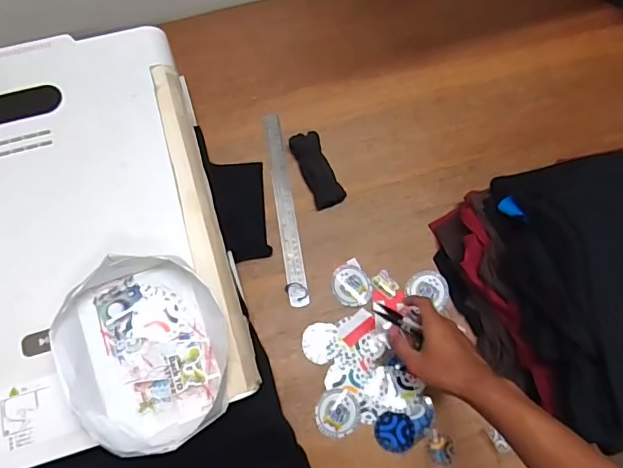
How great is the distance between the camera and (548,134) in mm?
824

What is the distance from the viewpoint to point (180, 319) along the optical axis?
1.725ft

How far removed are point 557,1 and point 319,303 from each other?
0.726 metres

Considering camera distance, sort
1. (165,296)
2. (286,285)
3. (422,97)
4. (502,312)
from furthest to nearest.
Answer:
(422,97) > (286,285) > (502,312) > (165,296)

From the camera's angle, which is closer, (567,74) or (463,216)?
(463,216)

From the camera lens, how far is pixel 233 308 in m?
0.553

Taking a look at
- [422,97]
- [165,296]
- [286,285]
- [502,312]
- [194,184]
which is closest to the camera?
[165,296]

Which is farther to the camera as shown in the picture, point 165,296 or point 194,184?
point 194,184

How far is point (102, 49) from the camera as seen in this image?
2.077 ft

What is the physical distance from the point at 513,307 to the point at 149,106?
541mm

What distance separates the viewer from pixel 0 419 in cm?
49.3

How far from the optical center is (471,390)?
51.8cm

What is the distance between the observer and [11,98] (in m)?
0.614

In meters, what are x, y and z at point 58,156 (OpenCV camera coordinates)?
(-0.315, -0.097, 0.595)

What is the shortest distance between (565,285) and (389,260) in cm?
25.0

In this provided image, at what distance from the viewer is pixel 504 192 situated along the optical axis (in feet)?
2.068

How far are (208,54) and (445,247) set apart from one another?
1.660ft

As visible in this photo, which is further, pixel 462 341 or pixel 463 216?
pixel 463 216

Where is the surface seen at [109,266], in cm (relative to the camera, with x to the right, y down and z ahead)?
(-21.2, 3.4, 50.0)

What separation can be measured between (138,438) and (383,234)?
17.46 inches

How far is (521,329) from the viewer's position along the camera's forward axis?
0.622 m

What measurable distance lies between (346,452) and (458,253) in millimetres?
316

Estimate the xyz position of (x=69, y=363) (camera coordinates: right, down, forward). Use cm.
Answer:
(-23.9, 12.8, 47.0)
